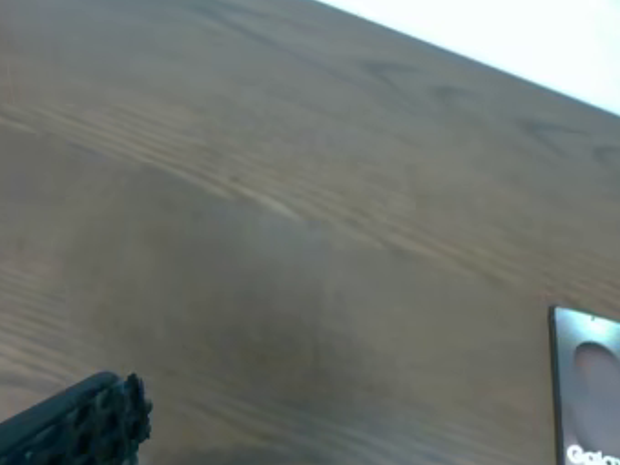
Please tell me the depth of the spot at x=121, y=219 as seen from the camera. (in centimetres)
48 cm
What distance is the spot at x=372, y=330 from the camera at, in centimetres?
45 cm
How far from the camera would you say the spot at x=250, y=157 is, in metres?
0.54 m
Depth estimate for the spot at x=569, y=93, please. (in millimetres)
719 mm
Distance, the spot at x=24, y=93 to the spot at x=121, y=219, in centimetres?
16 cm
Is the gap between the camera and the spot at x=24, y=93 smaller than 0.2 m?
no
